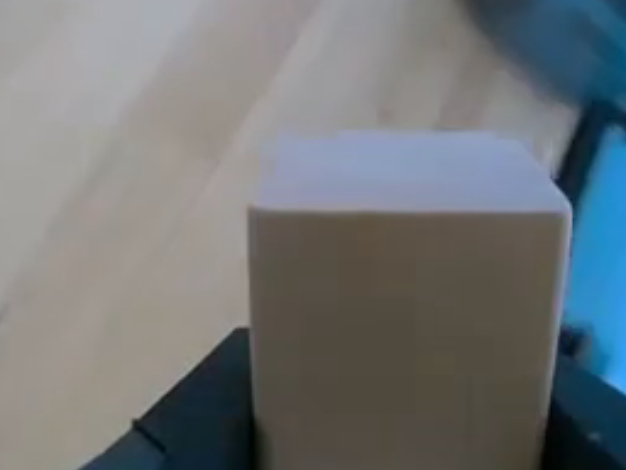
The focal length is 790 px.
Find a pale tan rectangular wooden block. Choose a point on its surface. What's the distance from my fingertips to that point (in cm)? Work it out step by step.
Where the fingertips would meet: at (379, 375), depth ≈ 11.0 cm
Pale tan rectangular wooden block: at (409, 223), depth ≈ 7.6 cm
Forward = object depth − fingertip depth = 7.6 − 11.0 = -3.4 cm
Right of the fingertips ≈ 0.0 cm
Down from the fingertips ≈ -2.0 cm
Distance = √(forward² + right² + down²) = √((-3.4)² + 0.0² + (-2.0)²) = 3.9 cm
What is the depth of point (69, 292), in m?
0.323
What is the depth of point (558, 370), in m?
0.091
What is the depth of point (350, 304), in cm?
7.8
